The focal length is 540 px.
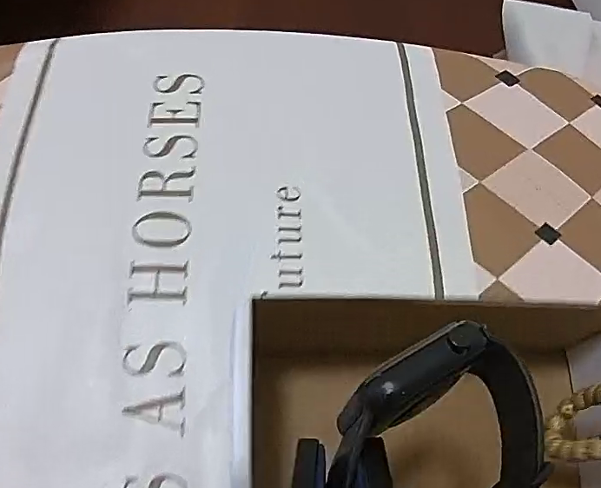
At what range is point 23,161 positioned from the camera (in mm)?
267

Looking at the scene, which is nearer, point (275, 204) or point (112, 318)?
point (112, 318)

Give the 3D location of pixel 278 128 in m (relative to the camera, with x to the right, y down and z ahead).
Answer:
(-0.013, -0.065, 0.295)

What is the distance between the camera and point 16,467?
0.202 m

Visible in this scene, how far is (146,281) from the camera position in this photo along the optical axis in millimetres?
247

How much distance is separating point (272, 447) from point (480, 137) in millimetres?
220

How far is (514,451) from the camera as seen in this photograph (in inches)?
4.83

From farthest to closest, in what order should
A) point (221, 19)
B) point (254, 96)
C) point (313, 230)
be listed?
1. point (221, 19)
2. point (254, 96)
3. point (313, 230)

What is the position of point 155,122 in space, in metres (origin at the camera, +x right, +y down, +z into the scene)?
(-0.081, -0.069, 0.287)

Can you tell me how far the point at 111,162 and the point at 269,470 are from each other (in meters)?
0.176

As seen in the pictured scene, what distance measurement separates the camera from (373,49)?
333 mm

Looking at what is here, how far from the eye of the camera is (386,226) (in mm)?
277

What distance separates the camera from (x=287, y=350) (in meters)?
0.230

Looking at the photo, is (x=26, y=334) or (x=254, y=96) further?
(x=254, y=96)

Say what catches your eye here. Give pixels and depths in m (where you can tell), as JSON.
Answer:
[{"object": "open cardboard box", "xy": [293, 410], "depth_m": 0.228}, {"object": "black smartwatch", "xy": [437, 393]}]

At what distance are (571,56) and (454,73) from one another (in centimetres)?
55.8

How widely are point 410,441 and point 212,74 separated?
0.231 metres

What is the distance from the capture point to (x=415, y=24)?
1.030m
